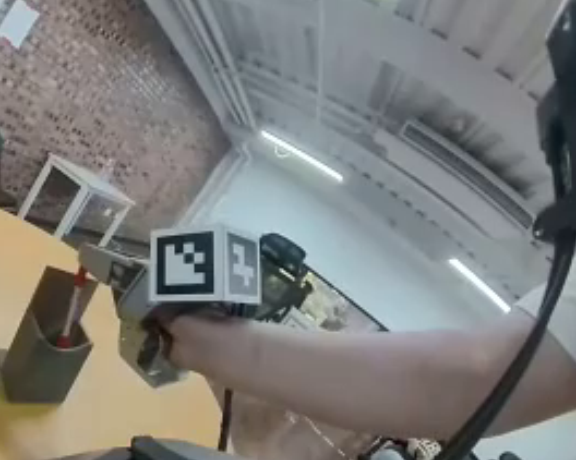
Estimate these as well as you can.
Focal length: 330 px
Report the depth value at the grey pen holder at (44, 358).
The depth is 27 centimetres.

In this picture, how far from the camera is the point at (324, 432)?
Maybe 328 centimetres.

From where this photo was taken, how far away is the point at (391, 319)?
Maybe 473 centimetres.

